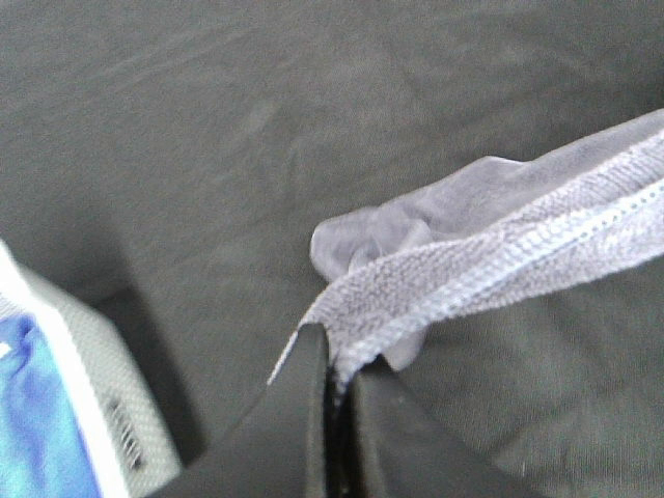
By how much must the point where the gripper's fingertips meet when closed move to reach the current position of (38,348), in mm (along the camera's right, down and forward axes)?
(-236, 67, 299)

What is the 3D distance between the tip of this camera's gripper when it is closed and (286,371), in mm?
29

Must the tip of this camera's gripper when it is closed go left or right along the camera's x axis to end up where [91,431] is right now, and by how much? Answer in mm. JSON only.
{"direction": "left", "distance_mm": 161}

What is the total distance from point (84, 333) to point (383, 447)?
394 millimetres

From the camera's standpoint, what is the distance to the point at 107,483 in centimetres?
33.1

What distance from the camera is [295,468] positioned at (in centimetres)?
6.4

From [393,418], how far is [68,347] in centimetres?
35.1

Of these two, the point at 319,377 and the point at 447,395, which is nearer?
the point at 319,377

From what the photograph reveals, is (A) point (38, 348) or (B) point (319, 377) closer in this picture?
(B) point (319, 377)

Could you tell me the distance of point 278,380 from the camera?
0.296 ft

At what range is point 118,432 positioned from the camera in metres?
0.371

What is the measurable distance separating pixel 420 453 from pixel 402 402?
15 millimetres

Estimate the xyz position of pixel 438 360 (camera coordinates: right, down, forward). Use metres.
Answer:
(0.095, 0.118, 0.452)

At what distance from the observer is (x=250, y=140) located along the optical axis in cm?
55.3

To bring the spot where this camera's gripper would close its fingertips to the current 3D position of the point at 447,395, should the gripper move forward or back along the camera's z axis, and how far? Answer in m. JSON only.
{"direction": "forward", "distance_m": 0.319}

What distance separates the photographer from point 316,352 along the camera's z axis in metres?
0.100

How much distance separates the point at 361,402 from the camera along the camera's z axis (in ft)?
0.278

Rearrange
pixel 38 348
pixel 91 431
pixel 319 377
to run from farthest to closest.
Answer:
pixel 38 348
pixel 91 431
pixel 319 377

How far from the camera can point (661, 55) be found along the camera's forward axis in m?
0.525

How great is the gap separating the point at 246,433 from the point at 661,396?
1.494 ft

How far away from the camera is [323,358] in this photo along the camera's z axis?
3.89 inches

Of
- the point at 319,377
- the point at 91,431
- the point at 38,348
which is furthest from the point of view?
the point at 38,348

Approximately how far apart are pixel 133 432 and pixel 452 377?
0.262 metres

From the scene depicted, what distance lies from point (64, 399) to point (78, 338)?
5.8 centimetres

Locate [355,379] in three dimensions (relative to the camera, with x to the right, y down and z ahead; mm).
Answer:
(5, 27, 92)

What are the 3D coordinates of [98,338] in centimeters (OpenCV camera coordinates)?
(-19.1, 9.3, 42.5)
